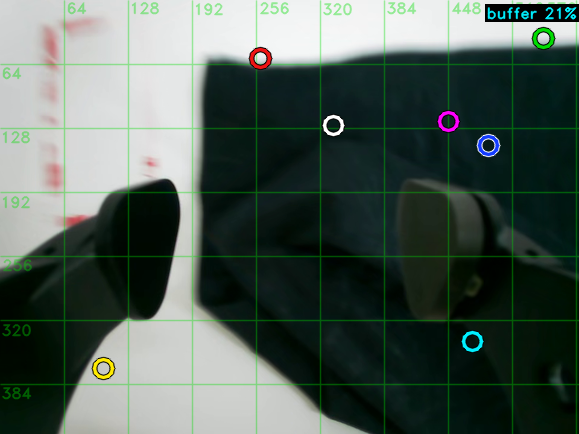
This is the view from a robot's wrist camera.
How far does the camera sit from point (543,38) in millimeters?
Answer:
About 194 mm
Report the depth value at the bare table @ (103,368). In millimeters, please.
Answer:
About 223 mm
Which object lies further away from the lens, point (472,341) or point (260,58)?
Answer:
Point (260,58)
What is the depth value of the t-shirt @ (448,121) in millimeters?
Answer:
About 201 mm
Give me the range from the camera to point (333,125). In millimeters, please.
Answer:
About 212 mm
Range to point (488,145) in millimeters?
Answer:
About 197 mm
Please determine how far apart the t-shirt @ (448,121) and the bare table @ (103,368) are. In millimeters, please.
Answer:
About 278 mm
